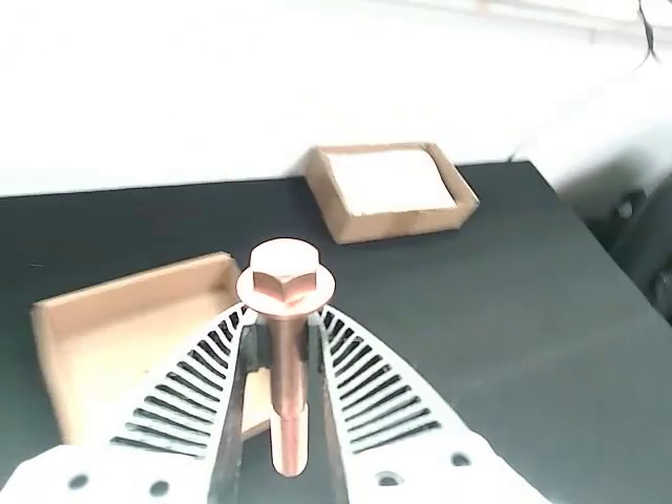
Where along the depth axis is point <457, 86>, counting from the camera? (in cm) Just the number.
67.6

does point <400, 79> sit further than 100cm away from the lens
no

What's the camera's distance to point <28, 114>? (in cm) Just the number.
45.7

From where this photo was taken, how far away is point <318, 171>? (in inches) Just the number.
24.9

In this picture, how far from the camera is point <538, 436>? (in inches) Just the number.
20.1

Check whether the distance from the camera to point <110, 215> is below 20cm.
no

